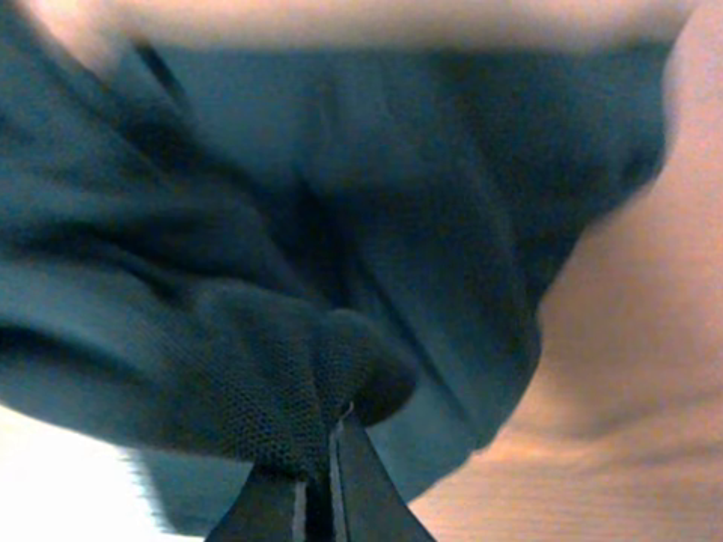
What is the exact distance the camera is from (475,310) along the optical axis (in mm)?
260

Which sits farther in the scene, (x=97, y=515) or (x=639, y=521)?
(x=639, y=521)

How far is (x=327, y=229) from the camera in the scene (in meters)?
0.254

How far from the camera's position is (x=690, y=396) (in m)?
0.272

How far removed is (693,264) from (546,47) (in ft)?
0.481

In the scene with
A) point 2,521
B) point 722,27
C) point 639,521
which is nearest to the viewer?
point 2,521

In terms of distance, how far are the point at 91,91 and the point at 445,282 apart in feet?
0.698

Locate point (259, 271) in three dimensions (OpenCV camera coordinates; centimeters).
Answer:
(-5.2, 0.0, 24.4)

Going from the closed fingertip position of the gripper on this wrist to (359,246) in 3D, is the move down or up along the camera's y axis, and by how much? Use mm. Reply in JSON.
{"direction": "up", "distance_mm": 47}

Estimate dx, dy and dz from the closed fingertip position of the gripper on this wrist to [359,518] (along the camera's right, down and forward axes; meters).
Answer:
(0.009, -0.006, -0.037)

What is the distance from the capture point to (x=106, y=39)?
25.1cm

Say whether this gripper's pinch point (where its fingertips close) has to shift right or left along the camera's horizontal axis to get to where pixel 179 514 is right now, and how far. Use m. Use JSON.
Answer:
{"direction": "left", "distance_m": 0.079}

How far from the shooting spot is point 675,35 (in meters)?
0.310

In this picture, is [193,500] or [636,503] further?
[636,503]

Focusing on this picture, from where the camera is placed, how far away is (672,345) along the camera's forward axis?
0.905 ft

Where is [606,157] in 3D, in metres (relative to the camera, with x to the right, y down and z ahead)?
(0.135, -0.063, 0.284)

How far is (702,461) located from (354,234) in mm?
213

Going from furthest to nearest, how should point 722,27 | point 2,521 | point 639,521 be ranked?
point 722,27 > point 639,521 > point 2,521

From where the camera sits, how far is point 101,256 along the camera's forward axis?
0.234 meters

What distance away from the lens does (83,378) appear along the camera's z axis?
0.740 ft

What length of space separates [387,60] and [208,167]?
0.374ft

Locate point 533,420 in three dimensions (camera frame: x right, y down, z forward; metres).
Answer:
(0.088, 0.077, 0.260)

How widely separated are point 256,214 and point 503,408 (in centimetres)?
16.1

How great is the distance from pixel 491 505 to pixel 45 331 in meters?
0.236

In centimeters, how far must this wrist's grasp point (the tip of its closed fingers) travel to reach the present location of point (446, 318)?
17.0

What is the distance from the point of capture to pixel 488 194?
268 mm
